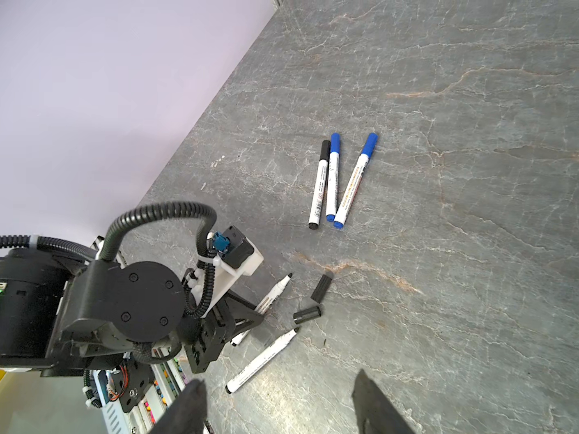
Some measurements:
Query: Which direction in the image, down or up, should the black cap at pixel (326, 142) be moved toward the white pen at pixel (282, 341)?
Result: down
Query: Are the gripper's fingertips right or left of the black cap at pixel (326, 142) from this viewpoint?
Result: left
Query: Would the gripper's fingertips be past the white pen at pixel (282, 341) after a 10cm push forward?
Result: no
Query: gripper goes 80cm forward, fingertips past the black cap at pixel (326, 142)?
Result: yes
